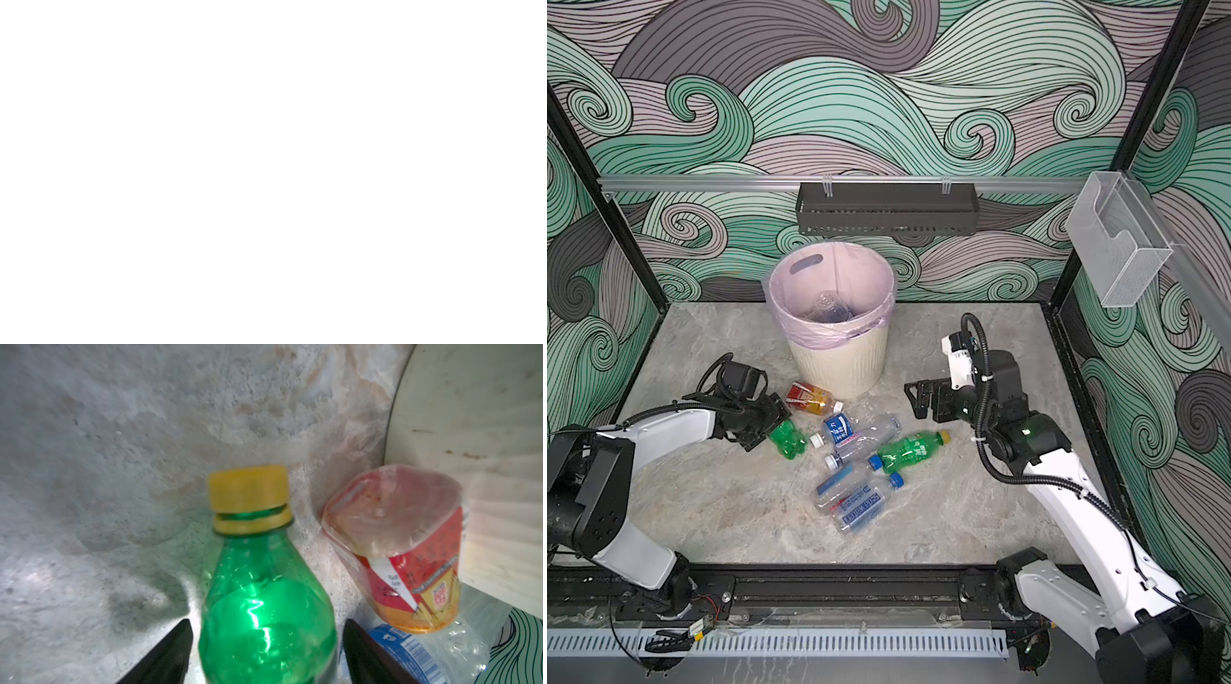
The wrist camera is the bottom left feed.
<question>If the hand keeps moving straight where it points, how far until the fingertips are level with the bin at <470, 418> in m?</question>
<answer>Estimated 0.05 m.</answer>
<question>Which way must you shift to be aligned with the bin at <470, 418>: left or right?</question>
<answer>Right, I think.</answer>
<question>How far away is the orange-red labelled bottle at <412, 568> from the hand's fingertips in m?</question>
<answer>Estimated at 0.07 m.</answer>
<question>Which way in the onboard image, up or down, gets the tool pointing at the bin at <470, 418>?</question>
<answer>Direction: up.</answer>
